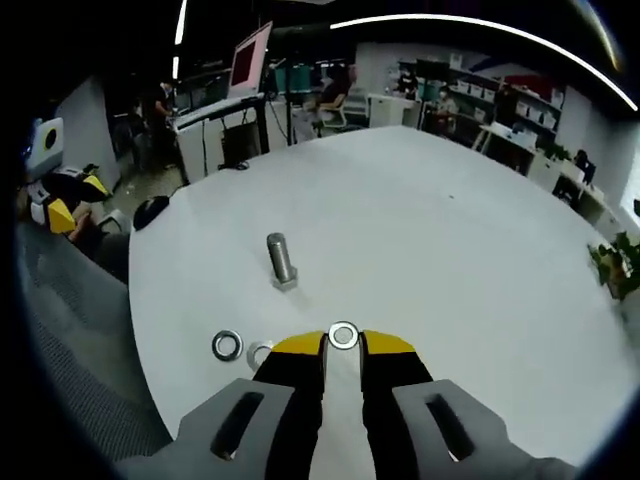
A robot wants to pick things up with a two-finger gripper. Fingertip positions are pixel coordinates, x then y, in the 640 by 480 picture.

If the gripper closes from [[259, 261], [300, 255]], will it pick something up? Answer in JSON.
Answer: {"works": true}

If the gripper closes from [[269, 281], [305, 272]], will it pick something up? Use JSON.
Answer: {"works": false, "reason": "misses"}

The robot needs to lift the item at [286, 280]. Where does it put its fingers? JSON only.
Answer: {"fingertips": [[263, 264], [296, 254]]}

